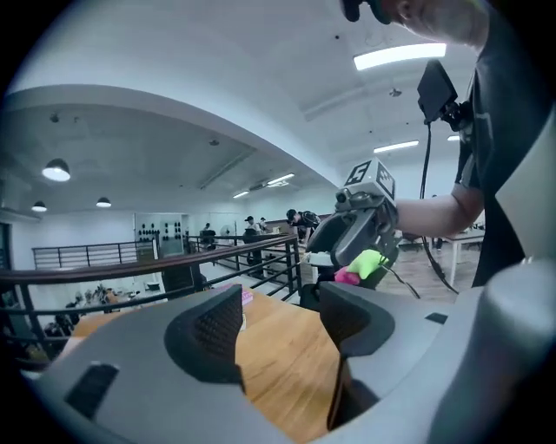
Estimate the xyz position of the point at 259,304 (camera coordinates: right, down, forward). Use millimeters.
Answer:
(-103, 426, 601)

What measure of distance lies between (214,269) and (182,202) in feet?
11.591

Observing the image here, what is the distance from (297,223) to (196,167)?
4223 millimetres

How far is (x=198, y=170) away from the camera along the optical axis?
4.279m

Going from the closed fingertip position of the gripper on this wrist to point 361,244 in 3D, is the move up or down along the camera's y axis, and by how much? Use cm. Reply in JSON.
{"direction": "up", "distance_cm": 2.4}

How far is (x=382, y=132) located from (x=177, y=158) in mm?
6064

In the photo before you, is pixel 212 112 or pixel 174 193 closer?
pixel 212 112

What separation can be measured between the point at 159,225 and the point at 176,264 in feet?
24.531

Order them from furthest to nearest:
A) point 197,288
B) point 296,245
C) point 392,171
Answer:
point 392,171
point 296,245
point 197,288

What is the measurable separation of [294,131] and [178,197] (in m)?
5.406

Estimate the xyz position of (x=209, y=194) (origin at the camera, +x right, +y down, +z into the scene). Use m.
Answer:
(-3.264, -1.266, 5.691)

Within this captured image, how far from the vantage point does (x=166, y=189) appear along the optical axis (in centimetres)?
439.4

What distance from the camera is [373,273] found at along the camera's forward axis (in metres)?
0.832

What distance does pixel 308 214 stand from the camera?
7.859 ft

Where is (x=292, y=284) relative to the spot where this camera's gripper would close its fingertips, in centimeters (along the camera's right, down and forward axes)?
(17.7, 85.0, 167.8)

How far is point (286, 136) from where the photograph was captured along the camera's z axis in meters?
1.747

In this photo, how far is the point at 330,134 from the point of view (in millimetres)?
3101

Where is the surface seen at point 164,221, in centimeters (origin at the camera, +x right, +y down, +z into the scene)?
(-616.8, 0.0, 576.4)

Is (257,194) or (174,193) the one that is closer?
(174,193)

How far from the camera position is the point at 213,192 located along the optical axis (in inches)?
225.21

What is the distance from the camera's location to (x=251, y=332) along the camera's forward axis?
404mm

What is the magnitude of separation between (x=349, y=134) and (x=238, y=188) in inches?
200.35

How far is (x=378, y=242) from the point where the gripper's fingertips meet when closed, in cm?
18.1

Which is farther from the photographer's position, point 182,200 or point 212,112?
point 182,200

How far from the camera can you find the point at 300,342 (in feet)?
1.125

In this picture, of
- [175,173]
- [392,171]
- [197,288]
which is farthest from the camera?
[175,173]

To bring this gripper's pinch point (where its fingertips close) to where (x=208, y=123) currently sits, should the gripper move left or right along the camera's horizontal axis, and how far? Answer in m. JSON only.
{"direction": "left", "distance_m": 0.659}
